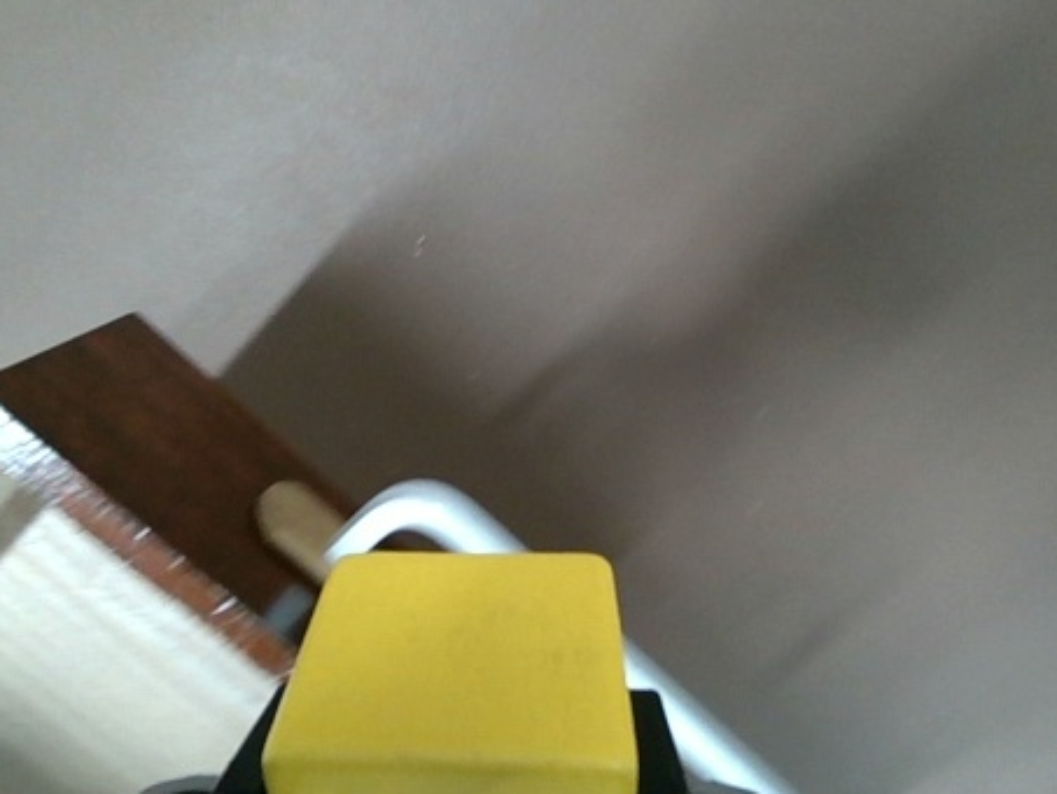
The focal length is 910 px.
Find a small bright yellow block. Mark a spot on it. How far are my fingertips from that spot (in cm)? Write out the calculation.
Where the fingertips would meet: pixel (473, 739), depth ~ 16.4 cm
Small bright yellow block: pixel (451, 750), depth ~ 11.4 cm
Ahead = object depth - fingertip depth = 11.4 - 16.4 = -5.0 cm
Right of the fingertips ~ 0.0 cm
Down from the fingertips ~ -1.7 cm
Straight-line distance = sqrt(ahead**2 + right**2 + down**2) = sqrt((-5.0)**2 + 0.0**2 + (-1.7)**2) = 5.3 cm
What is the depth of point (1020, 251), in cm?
33.8
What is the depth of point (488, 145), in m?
0.335
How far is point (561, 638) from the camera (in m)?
0.137
